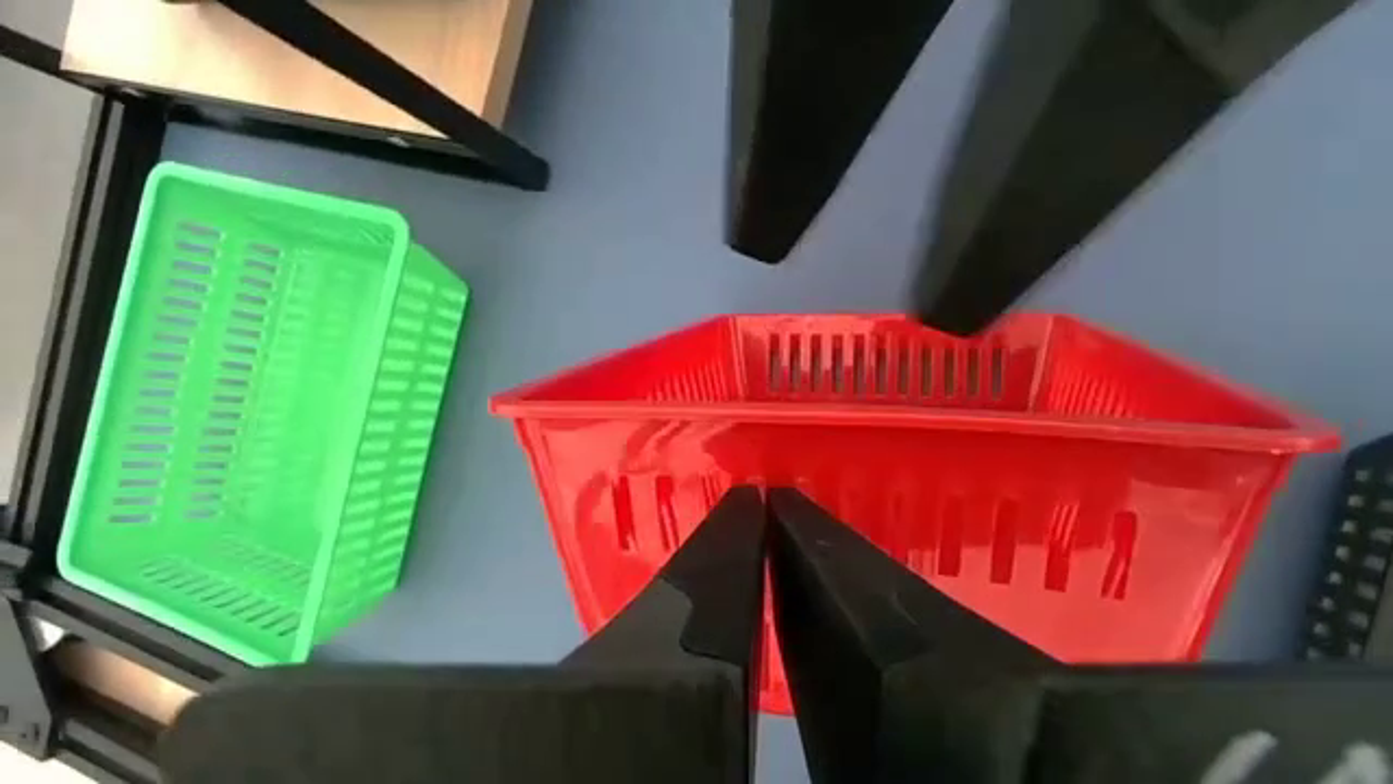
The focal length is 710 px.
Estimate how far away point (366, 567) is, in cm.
25.2
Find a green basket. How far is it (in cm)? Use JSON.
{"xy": [288, 323], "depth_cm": 29.7}
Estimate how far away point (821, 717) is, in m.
0.08
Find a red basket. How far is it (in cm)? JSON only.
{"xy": [1041, 460], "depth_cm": 9.7}
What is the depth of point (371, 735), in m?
0.04
